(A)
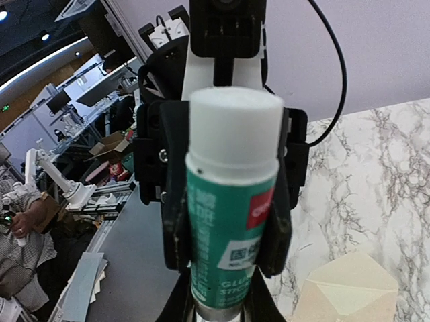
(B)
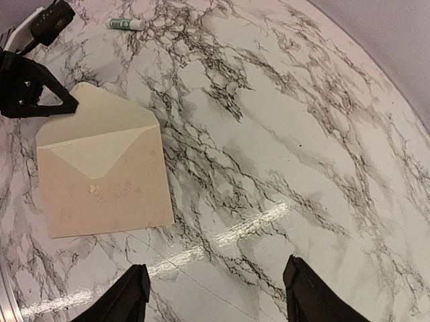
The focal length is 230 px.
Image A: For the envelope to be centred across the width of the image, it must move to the left.
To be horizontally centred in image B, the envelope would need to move right.
